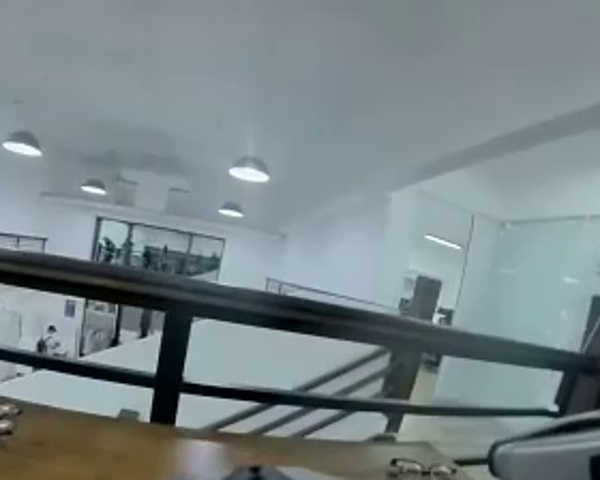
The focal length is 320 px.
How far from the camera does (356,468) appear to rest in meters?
0.516

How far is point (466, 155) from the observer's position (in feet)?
7.936

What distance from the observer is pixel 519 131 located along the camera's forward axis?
74.67 inches

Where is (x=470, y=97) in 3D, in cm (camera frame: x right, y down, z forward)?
(127.1, -108.4, 232.9)

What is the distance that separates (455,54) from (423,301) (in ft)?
6.588

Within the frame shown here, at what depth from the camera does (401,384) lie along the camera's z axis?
2.422 meters

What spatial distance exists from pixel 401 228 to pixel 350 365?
1.947 metres

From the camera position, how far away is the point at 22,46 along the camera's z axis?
2.782 meters

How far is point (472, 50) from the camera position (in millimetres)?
2313

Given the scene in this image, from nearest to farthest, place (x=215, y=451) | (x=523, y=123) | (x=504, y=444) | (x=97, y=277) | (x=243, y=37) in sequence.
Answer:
(x=504, y=444)
(x=215, y=451)
(x=97, y=277)
(x=523, y=123)
(x=243, y=37)

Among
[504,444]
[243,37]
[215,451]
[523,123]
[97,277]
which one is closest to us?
[504,444]

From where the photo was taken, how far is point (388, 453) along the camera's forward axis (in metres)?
0.600

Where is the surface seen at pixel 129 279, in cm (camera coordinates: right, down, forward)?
(-33.9, 7.1, 58.7)

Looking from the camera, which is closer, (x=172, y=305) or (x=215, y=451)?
(x=215, y=451)

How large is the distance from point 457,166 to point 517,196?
1891 mm

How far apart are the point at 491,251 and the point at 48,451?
4781mm

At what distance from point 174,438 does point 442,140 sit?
2820 mm

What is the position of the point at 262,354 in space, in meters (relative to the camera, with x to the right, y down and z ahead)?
(-0.253, 0.805, 2.168)

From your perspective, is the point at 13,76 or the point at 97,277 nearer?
the point at 97,277

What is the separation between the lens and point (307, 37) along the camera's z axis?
9.942 feet

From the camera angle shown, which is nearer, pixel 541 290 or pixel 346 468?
pixel 346 468

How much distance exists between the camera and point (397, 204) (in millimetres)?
3799

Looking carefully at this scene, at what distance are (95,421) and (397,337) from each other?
69.2 centimetres
